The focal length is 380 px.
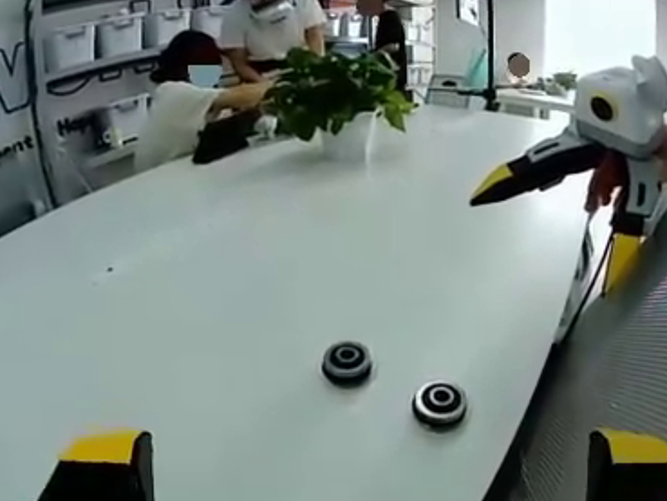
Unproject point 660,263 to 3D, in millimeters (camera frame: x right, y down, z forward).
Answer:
(262, 8, 226)

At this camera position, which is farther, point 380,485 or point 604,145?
point 604,145

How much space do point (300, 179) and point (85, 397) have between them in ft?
2.11

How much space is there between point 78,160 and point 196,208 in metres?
1.76

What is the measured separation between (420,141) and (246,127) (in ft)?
1.88

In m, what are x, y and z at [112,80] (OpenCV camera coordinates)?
(-1.607, -1.194, 2.204)

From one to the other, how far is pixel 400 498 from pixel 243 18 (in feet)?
5.77

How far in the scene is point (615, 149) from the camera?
25.1 cm

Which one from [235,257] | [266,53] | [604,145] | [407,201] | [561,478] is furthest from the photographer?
[266,53]

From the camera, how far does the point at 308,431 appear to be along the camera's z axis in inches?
11.00

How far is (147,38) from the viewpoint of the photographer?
187.0cm

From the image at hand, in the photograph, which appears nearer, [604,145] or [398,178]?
[604,145]

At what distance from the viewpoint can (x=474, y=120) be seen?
1.47m

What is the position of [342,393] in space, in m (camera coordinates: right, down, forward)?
(0.006, 0.122, 0.312)

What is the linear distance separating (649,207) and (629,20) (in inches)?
211.65

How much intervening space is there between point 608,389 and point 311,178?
73.7 centimetres

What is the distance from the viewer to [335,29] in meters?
3.09

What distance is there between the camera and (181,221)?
701 millimetres

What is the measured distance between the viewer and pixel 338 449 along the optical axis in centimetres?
26.2

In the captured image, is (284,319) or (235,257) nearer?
(284,319)

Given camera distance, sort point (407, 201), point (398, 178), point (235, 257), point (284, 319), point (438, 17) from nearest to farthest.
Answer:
point (284, 319), point (235, 257), point (407, 201), point (398, 178), point (438, 17)

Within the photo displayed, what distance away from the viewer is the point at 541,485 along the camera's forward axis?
0.21 meters

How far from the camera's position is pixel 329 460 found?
0.833ft
